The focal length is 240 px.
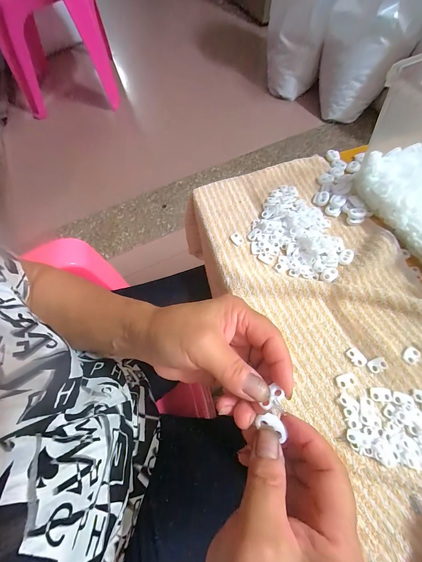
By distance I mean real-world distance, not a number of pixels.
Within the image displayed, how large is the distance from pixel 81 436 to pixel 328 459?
6.49 inches

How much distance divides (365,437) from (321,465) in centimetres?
11.4

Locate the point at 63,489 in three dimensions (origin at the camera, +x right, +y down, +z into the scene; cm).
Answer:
(-8.8, 12.4, 14.4)

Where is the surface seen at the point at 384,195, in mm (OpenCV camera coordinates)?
(211, -105, 296)

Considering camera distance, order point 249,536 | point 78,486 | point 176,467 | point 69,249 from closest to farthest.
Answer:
point 249,536 < point 78,486 < point 176,467 < point 69,249

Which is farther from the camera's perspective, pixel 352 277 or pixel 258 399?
pixel 352 277

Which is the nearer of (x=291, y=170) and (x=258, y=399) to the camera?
(x=258, y=399)

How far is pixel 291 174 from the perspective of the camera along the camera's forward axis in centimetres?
36.5

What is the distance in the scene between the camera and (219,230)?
1.093 ft

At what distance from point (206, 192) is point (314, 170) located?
16.7cm

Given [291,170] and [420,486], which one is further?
[291,170]

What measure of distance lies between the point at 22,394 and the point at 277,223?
0.981 feet

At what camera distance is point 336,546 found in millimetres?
121

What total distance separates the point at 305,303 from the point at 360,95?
1.363 meters

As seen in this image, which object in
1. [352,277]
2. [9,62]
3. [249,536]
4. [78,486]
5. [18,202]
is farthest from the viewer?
[18,202]

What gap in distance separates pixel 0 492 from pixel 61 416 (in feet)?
0.188

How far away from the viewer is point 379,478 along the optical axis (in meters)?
0.207

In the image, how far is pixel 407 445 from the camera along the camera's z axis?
8.47 inches

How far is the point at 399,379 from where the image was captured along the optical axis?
0.798 ft

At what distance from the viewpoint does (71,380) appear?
18.2 cm

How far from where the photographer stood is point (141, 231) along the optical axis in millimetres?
973

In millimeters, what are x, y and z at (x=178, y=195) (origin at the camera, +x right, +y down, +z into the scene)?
(-143, -375, 1063)

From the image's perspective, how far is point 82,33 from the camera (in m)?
1.076
